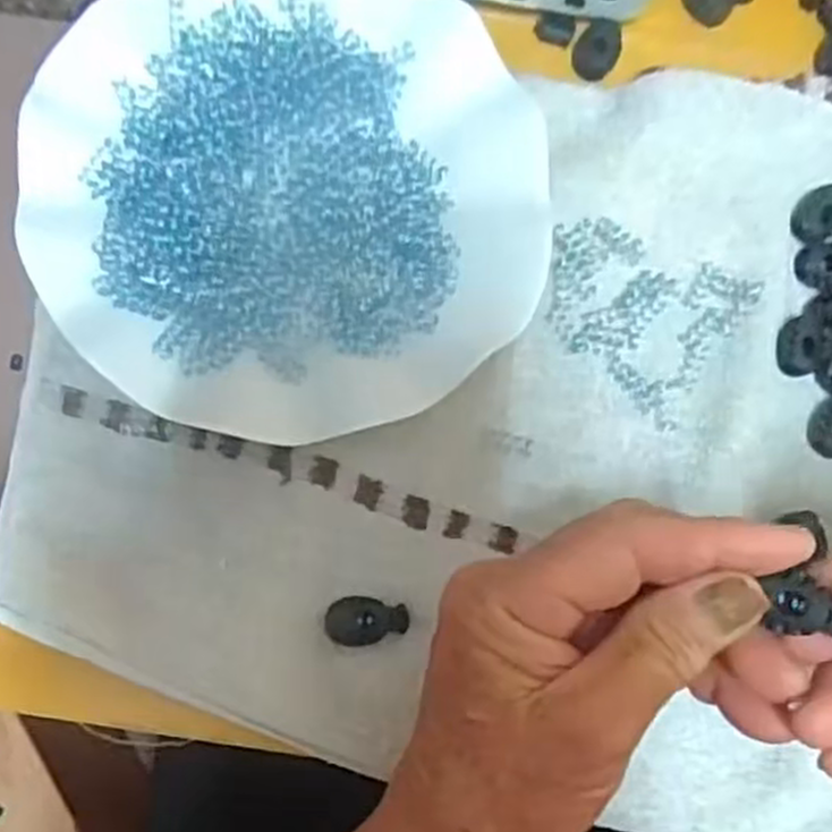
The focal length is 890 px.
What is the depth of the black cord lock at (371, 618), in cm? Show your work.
Edges: (323, 621), (409, 621)
True size ≈ 3.0 cm
Size in the image = 409 − 323 = 86 px
Depth = focal length × true size ÷ size in the image = 890 × 3.0 ÷ 86 = 31.0 cm
